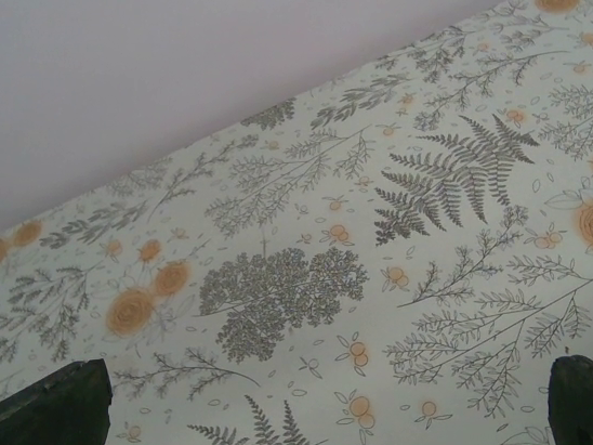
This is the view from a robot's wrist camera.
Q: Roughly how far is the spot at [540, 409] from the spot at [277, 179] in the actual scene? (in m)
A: 0.26
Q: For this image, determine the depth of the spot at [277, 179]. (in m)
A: 0.42
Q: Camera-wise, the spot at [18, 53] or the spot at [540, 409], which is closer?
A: spot at [540, 409]
